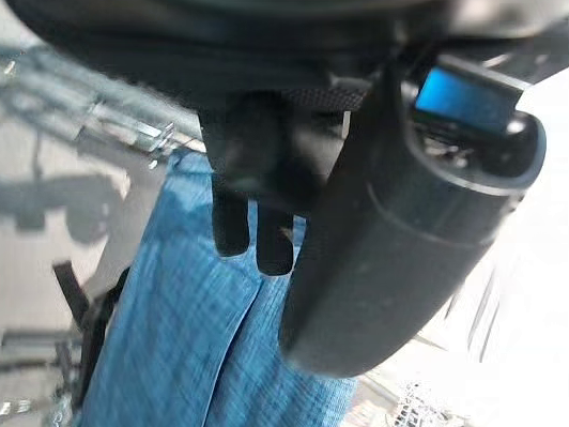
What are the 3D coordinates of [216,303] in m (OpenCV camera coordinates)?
(-0.058, 0.078, 0.285)

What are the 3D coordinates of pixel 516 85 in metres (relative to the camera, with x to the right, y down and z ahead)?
(0.035, -0.019, 0.046)

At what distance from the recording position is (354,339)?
61 mm

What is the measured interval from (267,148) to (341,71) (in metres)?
0.021

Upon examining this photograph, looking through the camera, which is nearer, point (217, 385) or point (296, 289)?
point (296, 289)

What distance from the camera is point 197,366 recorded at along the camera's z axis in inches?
10.97

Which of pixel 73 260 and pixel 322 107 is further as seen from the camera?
pixel 73 260

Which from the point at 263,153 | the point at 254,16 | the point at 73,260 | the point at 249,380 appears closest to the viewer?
the point at 254,16

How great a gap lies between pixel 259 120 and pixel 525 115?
45 millimetres

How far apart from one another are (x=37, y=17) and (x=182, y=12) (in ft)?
0.065

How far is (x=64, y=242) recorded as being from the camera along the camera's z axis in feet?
2.349

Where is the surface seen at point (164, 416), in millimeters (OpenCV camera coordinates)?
(-107, 183, 298)

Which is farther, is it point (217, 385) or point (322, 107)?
point (217, 385)

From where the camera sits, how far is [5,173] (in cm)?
62.7

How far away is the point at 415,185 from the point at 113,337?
0.457 meters

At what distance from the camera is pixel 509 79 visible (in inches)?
1.82

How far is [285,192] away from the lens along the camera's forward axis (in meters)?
0.069

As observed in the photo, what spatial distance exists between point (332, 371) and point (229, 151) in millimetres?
52

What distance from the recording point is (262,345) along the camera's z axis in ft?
0.790

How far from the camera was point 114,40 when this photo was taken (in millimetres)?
49

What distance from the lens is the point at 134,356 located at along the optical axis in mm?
364

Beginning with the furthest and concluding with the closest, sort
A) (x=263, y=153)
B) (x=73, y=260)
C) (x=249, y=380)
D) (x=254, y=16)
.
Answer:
(x=73, y=260)
(x=249, y=380)
(x=263, y=153)
(x=254, y=16)
